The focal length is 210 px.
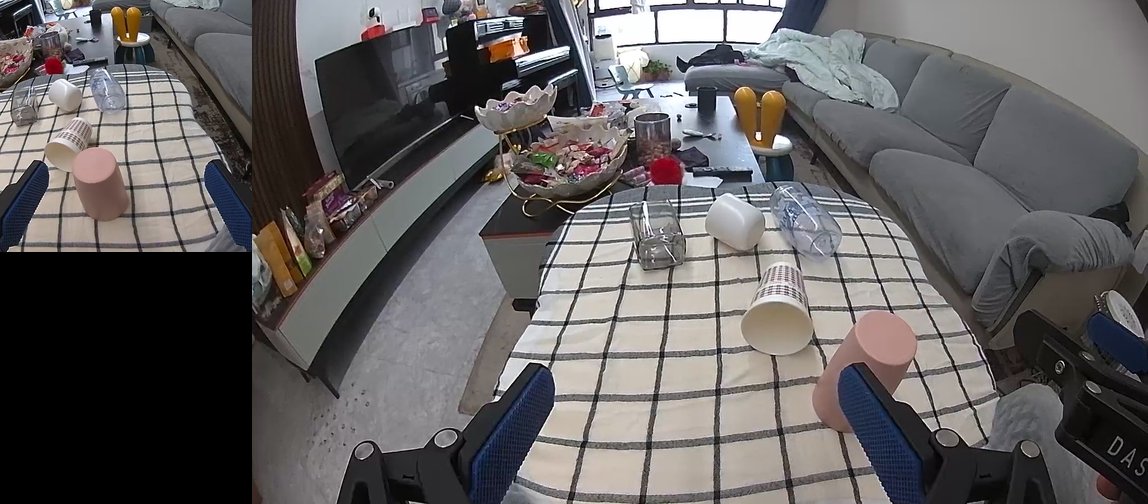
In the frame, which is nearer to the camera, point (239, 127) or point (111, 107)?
point (111, 107)

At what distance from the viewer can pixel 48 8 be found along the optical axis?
3.524 metres

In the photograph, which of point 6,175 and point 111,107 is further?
point 111,107

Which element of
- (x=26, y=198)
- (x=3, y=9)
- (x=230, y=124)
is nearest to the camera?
(x=26, y=198)

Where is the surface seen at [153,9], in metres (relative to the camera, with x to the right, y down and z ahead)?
(0.320, -1.308, 2.075)

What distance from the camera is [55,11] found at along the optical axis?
263.7cm

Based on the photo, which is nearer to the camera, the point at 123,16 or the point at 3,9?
the point at 123,16

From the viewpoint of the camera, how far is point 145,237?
0.281 m

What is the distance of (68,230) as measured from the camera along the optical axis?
0.961ft

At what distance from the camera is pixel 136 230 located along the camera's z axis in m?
0.291

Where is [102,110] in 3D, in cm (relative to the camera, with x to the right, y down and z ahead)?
(-5.5, -3.6, 48.0)

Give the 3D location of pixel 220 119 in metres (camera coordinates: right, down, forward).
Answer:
(0.565, -0.031, 1.148)

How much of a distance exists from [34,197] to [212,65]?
1.064 m

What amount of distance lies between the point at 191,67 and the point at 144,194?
1.510 metres

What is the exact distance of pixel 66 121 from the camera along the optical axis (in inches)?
19.05

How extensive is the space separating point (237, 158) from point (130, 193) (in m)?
0.804

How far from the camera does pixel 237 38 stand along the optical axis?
1.030 m

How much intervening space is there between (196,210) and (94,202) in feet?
0.535

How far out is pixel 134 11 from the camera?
49.11 inches

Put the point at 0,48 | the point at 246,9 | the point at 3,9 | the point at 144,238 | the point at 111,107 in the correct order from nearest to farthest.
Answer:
the point at 144,238 → the point at 111,107 → the point at 0,48 → the point at 246,9 → the point at 3,9

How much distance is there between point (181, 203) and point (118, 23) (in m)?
1.368

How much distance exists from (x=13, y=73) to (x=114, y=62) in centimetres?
43.2

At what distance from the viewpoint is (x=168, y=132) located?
434 millimetres
